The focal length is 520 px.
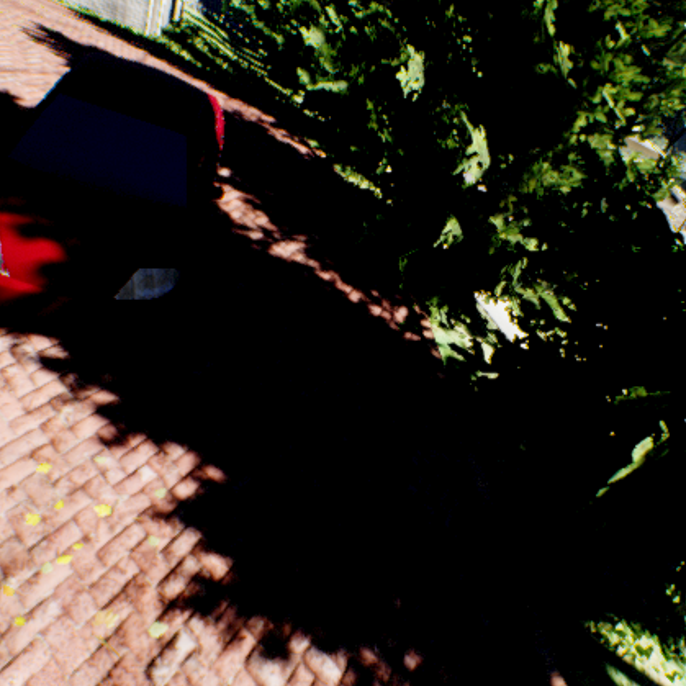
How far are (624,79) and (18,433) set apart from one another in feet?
24.7

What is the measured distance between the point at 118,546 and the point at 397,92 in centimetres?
1185

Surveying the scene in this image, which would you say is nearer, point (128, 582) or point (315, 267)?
point (128, 582)

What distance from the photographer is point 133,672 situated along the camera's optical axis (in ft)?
11.6

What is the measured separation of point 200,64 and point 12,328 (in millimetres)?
15290

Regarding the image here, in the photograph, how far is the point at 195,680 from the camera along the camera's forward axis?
3.58m

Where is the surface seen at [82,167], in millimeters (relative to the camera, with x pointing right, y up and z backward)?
(-2494, 1722, -5616)

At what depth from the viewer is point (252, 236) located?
8.05 m

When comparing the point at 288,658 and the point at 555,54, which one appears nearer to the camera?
the point at 288,658

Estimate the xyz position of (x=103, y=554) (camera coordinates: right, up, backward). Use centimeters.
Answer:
(-167, -153, -403)

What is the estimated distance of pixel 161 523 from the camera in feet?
14.2

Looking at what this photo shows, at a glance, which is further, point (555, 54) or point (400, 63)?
point (400, 63)

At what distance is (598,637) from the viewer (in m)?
4.68

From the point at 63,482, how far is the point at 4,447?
1.73 ft

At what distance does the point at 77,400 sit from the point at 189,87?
435 centimetres

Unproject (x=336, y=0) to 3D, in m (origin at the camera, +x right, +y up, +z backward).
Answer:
(-0.04, 13.51, -21.18)

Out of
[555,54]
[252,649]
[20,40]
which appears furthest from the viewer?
[20,40]

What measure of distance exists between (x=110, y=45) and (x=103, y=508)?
12.9m

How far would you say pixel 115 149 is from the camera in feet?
19.0

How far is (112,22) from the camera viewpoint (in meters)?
18.5

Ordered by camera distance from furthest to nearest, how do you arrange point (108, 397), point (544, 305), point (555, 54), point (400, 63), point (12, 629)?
point (400, 63) → point (555, 54) → point (108, 397) → point (544, 305) → point (12, 629)

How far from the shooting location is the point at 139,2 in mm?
18330

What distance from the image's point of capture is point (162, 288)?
538 centimetres
